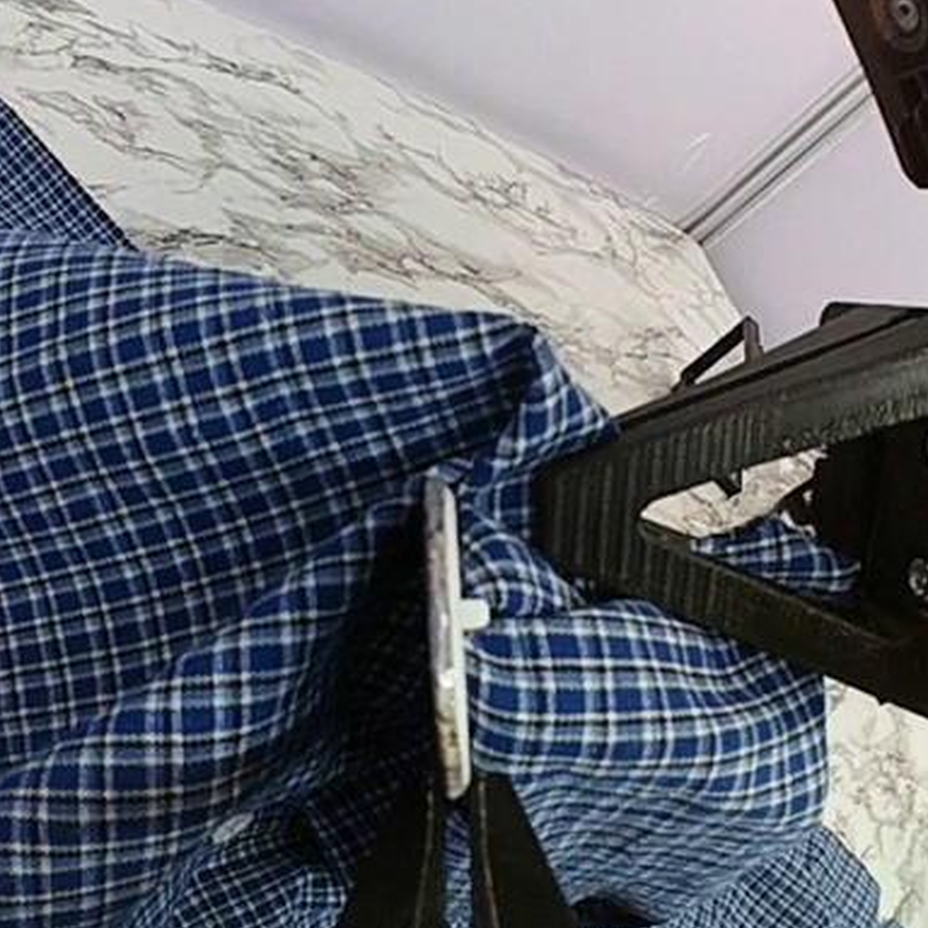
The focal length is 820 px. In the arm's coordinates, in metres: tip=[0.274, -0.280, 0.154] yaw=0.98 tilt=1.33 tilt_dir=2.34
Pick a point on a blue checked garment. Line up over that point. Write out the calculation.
Blue checked garment: pixel (44, 607)
Spot straight below the gripper: (101, 900)
Offset right in the picture ≈ -0.047 m
Offset up in the picture ≈ 0.035 m
Picture right, in the arm's axes = (cos(yaw), sin(yaw)) = (cos(0.98), sin(0.98)) = (0.557, 0.830)
Picture up, in the arm's axes = (-sin(yaw), cos(yaw)) = (-0.830, 0.557)
Move = offset right × picture right + offset up × picture up = -0.047 × (0.557, 0.830) + 0.035 × (-0.830, 0.557) = (-0.055, -0.020) m
Goal = tip + move = (0.274, -0.280) + (-0.055, -0.020) = (0.219, -0.300) m
Length of the move = √((-0.055)² + (-0.020)²) = 0.059 m
Already lined up (within 0.02 m)? 0.059 ≥ 0.02, so no
